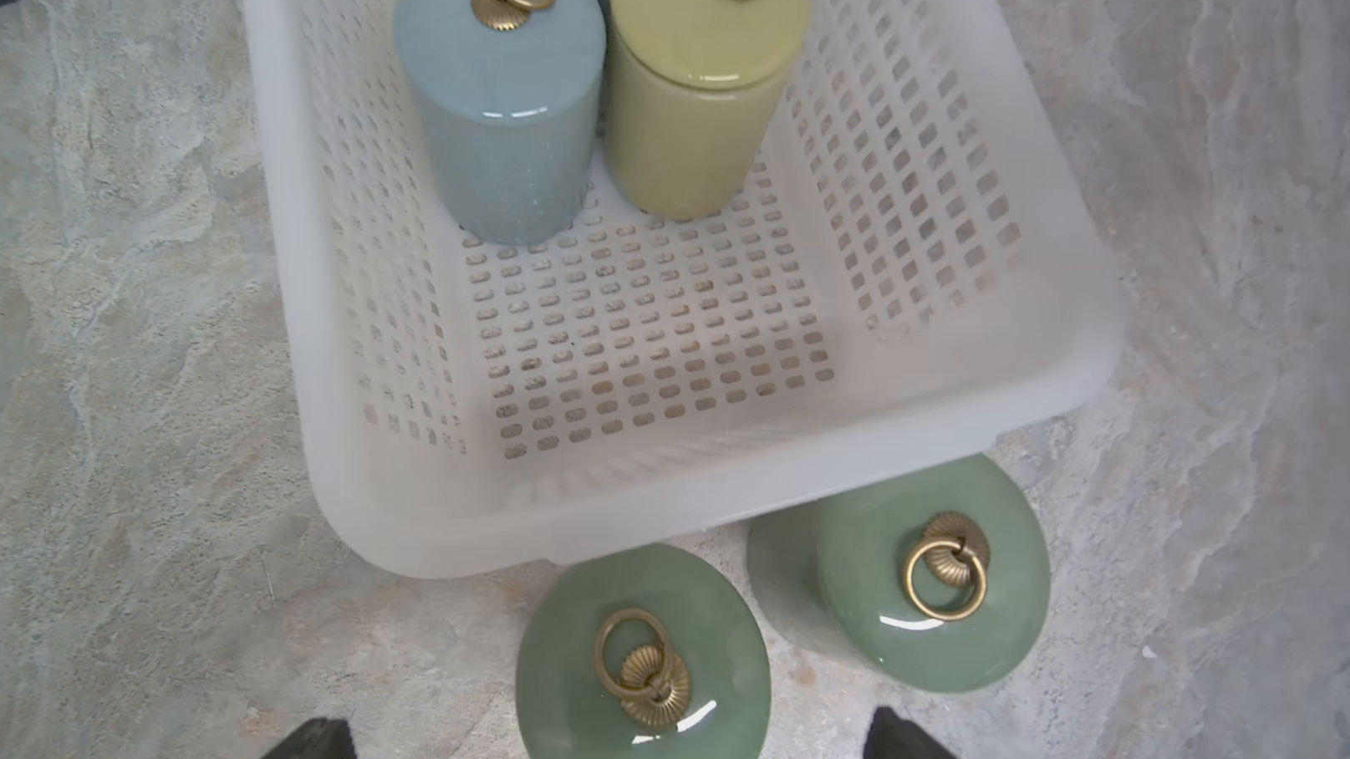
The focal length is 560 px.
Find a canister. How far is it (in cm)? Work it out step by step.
Pixel: (497, 17)
Endpoints: (419, 115), (602, 64)
Span in the image = √((602 − 419)² + (115 − 64)²) = 190 px
True span ≈ 7.1 cm
Depth = focal length × true span / span in the image = 560 × 7.1 / 190 = 20.9 cm
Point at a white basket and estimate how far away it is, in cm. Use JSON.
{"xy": [614, 387], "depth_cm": 27.3}
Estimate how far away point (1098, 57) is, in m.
0.336
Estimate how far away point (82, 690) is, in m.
0.233
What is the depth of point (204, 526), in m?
0.251
